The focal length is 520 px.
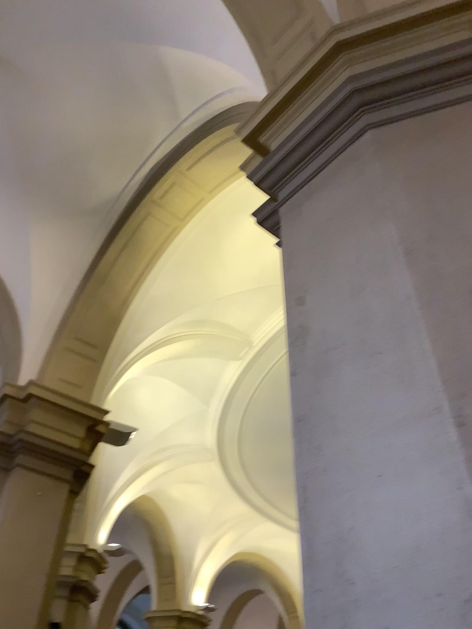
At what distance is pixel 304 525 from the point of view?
155 cm

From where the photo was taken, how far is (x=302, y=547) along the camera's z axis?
152 centimetres

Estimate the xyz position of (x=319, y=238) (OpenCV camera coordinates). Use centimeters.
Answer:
(35, -32, 221)

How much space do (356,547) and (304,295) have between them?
3.28 feet

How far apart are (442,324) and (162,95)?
4.13m

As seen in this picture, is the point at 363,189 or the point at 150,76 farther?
the point at 150,76

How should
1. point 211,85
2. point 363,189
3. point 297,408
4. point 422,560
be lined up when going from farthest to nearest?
point 211,85
point 363,189
point 297,408
point 422,560

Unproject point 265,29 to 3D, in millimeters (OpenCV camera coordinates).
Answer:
(186, -1851, 3422)

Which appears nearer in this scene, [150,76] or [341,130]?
[341,130]

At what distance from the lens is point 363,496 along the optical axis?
143 cm

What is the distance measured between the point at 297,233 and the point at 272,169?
0.51 m

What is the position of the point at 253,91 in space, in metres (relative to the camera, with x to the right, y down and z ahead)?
(0.12, -1.66, 3.91)

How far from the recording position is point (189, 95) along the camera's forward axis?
4.73 metres

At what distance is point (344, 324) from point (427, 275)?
0.33 m

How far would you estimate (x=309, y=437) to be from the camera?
5.63ft

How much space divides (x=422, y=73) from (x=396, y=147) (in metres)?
0.44

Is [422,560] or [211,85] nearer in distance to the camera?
[422,560]

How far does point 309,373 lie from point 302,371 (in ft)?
0.14

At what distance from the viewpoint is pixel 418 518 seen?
128 centimetres

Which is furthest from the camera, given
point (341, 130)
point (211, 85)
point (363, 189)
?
point (211, 85)

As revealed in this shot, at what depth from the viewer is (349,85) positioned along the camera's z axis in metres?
2.45

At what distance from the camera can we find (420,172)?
2.00 m

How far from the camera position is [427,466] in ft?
4.34
